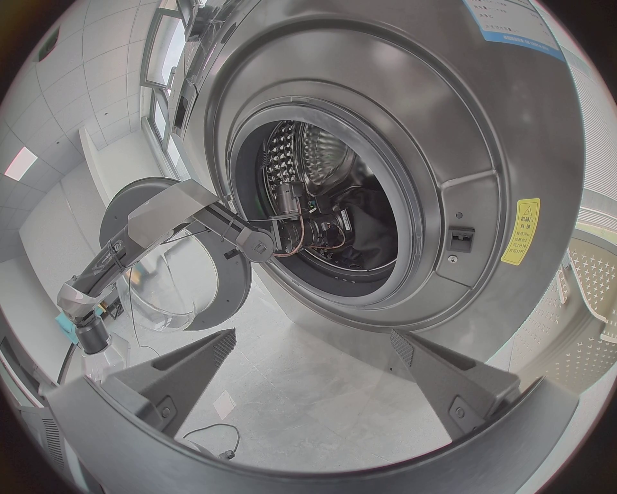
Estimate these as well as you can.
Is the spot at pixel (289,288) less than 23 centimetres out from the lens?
No.

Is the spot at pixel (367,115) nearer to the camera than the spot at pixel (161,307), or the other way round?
The spot at pixel (367,115).

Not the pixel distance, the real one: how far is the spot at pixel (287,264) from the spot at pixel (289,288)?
About 9 centimetres.

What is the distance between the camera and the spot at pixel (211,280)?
About 36 centimetres.

